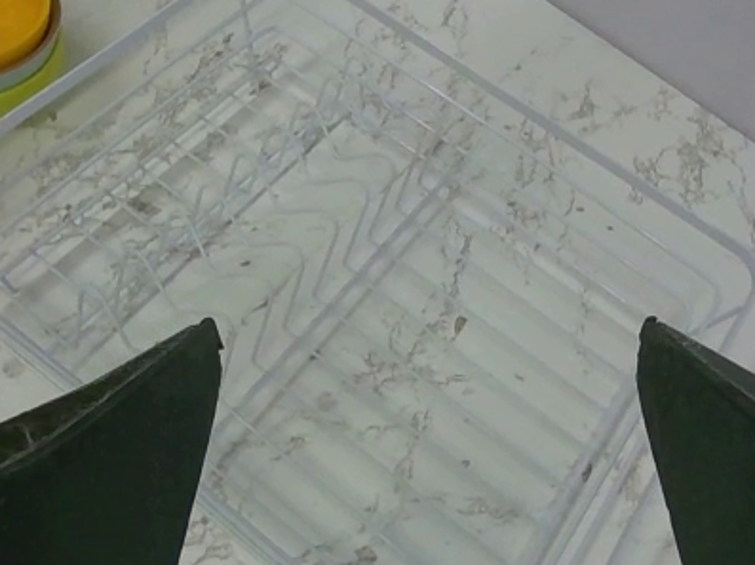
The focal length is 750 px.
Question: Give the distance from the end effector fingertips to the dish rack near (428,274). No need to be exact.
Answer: 39 cm

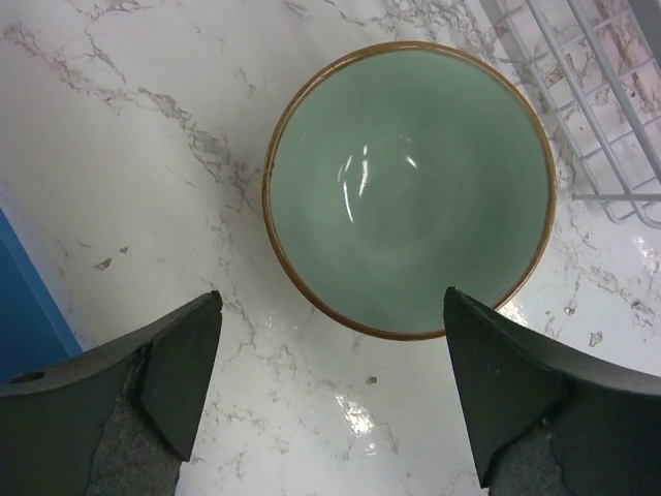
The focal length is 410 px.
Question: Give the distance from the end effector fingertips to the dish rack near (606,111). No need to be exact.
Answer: 22 cm

